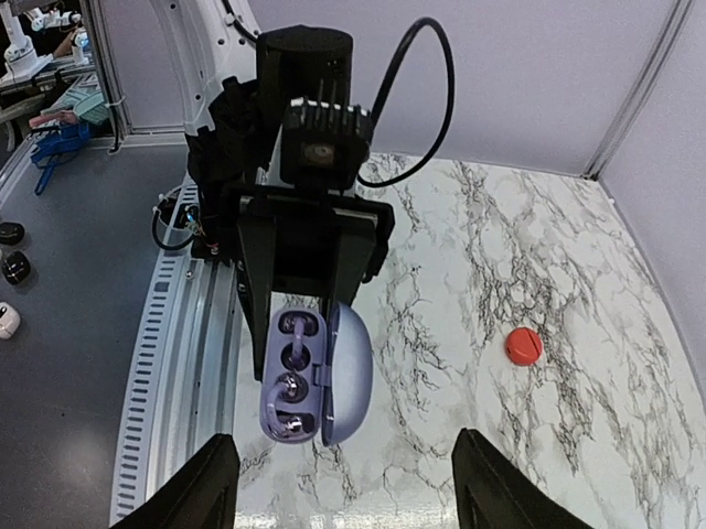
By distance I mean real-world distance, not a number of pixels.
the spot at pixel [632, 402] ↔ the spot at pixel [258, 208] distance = 541 mm
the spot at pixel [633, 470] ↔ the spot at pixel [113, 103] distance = 999 mm
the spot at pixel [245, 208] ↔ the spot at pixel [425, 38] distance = 519 mm
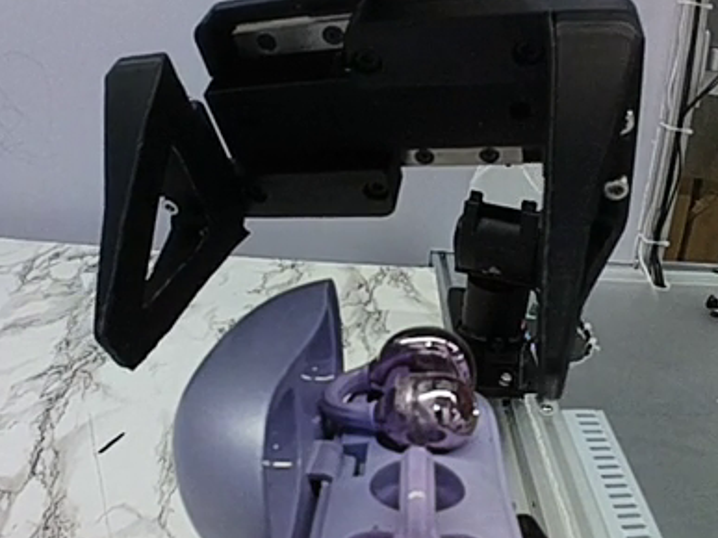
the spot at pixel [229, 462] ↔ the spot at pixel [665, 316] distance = 696 mm
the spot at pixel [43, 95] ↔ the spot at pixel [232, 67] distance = 714 mm
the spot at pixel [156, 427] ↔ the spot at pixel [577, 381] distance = 364 mm
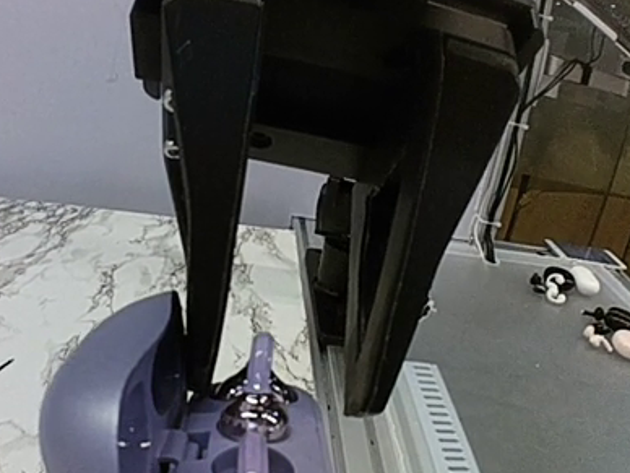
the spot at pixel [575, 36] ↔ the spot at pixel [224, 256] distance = 796 mm
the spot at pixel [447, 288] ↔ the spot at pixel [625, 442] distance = 300 mm
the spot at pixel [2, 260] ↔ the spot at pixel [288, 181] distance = 403 mm
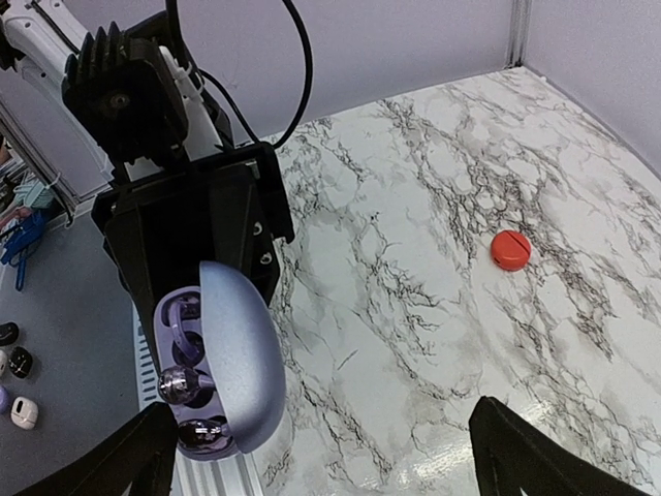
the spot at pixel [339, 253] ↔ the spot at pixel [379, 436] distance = 215 mm
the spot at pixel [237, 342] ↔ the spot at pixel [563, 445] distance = 341 mm
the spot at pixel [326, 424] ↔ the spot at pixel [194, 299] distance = 248 mm
